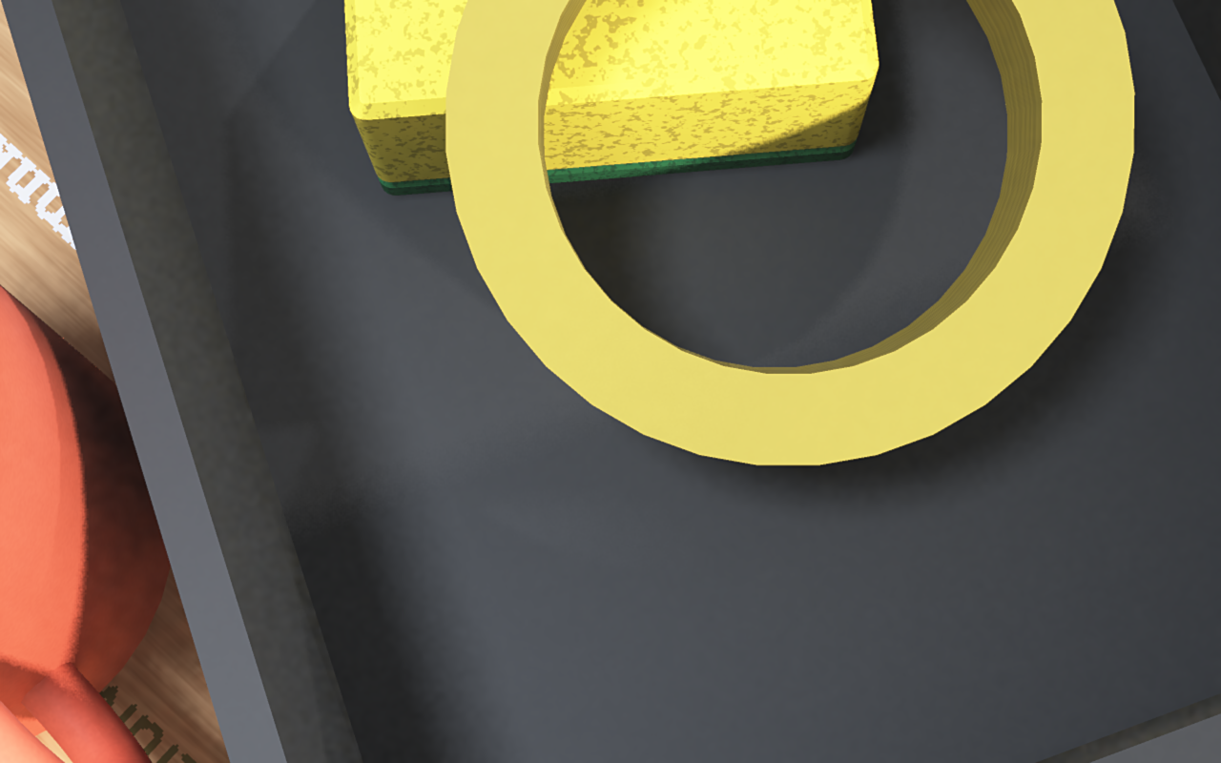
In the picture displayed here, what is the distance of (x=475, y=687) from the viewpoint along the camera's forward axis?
1.022 feet

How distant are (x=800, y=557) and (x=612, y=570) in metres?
0.03

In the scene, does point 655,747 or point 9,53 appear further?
point 9,53

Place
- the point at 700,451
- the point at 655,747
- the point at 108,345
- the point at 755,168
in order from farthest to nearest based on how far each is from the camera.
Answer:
1. the point at 755,168
2. the point at 655,747
3. the point at 700,451
4. the point at 108,345

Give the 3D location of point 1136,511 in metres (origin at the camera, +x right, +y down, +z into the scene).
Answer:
(0.092, 0.023, 0.317)

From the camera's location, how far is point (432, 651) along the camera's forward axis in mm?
313

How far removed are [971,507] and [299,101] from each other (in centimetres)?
14.4

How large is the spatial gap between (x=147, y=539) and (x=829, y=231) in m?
0.13

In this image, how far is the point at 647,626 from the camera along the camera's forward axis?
0.31m

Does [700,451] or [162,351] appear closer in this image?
[162,351]

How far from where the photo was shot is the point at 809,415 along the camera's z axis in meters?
0.28

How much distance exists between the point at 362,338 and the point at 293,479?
28 millimetres

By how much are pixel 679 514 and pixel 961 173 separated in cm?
8.2

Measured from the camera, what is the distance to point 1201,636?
31.1 cm

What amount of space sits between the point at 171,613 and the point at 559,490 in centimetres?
7.1

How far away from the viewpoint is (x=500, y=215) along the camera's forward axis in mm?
274

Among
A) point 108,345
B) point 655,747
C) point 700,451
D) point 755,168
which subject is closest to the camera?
point 108,345

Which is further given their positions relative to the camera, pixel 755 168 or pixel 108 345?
pixel 755 168

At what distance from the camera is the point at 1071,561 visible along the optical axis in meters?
0.32

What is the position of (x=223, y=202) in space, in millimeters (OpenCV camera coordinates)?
(-71, -33, 334)

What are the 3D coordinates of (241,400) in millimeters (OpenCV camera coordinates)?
(-64, 3, 317)

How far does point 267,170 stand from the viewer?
1.100ft

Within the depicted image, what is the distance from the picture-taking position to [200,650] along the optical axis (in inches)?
9.53
